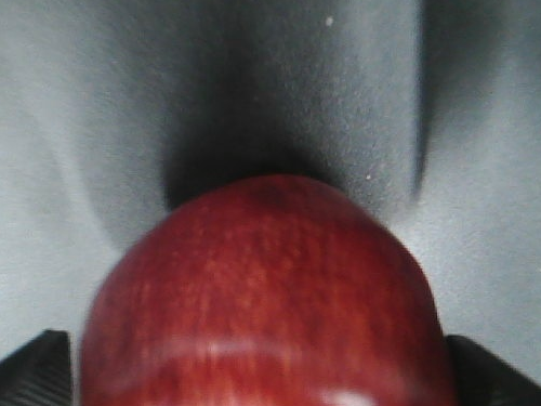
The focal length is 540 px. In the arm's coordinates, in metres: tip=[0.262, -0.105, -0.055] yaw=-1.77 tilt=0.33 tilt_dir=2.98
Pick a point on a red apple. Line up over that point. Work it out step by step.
Red apple: pixel (266, 368)
Spot straight below the gripper: (254, 238)
Gap right in the image: about 0.000 m
Gap up in the image: about 0.033 m, ignoring height (the point only appears below the landing spot because of the viewpoint)
Image right, in the arm's axes = (cos(yaw), sin(yaw)) = (cos(-1.77), sin(-1.77)) = (-0.198, -0.980)
Image up, in the arm's axes = (-sin(yaw), cos(yaw)) = (0.980, -0.198)
Move = gap right * image right + gap up * image up = 0.000 * (-0.198, -0.980) + 0.033 * (0.980, -0.198) = (0.032, -0.007) m
New position = tip + move = (0.262, -0.105) + (0.032, -0.007) = (0.294, -0.112) m
Length of the move = sqrt(0.032^2 + (-0.007)^2) = 0.033 m
Lined up to begin with (within 0.02 m)? 0.033 >= 0.02, so no
